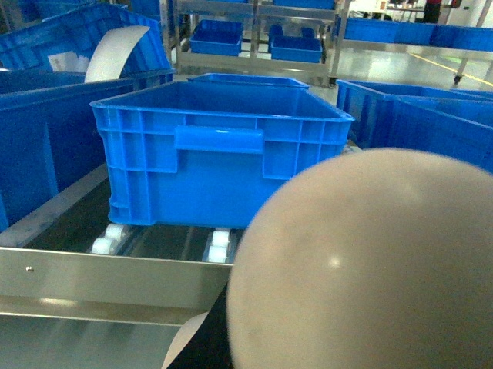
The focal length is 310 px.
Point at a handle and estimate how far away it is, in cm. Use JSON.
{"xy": [190, 137], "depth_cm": 35.3}
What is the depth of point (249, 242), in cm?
8.1
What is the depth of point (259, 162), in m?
0.378
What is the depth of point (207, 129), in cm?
35.0
